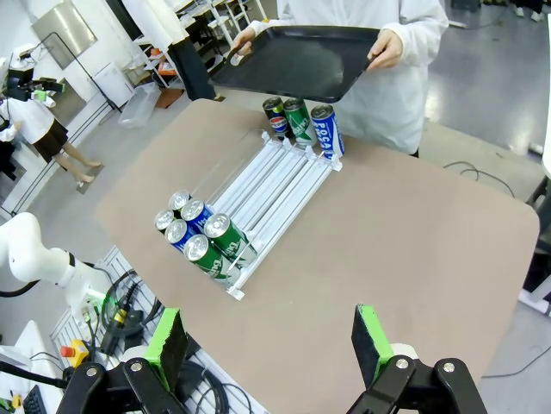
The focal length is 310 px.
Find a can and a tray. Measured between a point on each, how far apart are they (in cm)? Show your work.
Can: at (324, 118), depth ~ 63.1 cm
Tray: at (306, 62), depth ~ 66.0 cm
Gap in the image plane ~ 15.0 cm
Depth gap = 66.0 - 63.1 = 2.9 cm
Straight-line distance = sqrt(gap in the image plane**2 + depth gap**2) = sqrt(15.0**2 + 2.9**2) = 15.3 cm
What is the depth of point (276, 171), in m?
0.765
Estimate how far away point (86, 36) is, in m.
3.160
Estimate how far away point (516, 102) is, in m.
1.674
